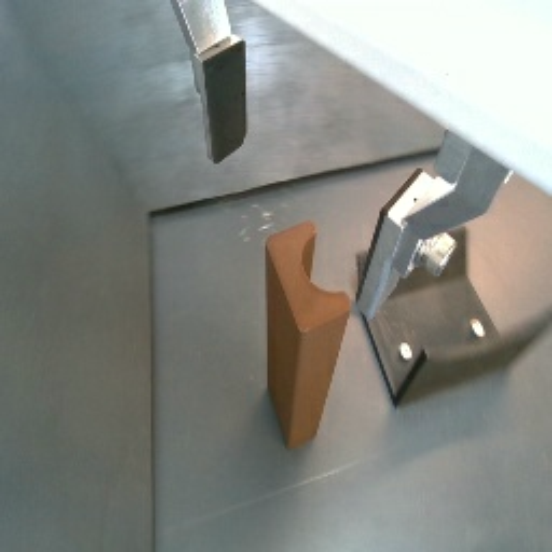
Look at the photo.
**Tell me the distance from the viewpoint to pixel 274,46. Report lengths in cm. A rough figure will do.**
39 centimetres.

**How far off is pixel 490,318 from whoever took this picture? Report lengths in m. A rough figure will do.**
I'd estimate 0.33 metres.

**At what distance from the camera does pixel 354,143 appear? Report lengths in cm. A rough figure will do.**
The depth is 42 centimetres.

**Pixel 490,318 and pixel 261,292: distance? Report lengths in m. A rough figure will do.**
About 0.23 metres apart.

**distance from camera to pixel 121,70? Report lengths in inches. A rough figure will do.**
Its depth is about 15 inches.

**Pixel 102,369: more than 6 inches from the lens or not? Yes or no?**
Yes.

